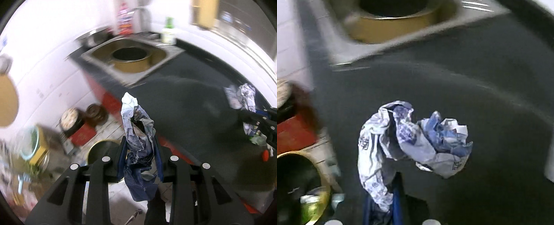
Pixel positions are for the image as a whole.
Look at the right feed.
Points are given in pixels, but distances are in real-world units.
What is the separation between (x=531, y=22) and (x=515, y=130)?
310 millimetres

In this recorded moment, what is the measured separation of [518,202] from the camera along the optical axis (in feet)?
0.840

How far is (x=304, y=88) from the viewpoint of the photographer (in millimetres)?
1206

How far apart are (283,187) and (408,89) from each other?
1.936 feet

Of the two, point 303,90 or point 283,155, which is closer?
point 283,155

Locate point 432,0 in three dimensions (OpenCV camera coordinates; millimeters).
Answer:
(56, -314, 604)

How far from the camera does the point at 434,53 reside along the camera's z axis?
16.20 inches

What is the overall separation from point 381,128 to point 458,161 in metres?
0.049

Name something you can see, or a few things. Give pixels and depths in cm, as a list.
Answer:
- dark counter (495, 103): 34.1 cm

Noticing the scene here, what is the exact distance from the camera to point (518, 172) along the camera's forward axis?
27.9 cm

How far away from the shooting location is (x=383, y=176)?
0.102 m

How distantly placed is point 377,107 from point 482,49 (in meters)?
0.225

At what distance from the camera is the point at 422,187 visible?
0.275 metres

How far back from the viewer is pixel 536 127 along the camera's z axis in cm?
31.5

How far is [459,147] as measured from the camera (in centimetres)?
12.4

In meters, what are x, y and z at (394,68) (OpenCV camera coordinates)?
(-0.034, -0.076, 0.393)

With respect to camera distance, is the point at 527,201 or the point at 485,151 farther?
the point at 485,151

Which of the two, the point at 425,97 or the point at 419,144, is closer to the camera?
the point at 419,144
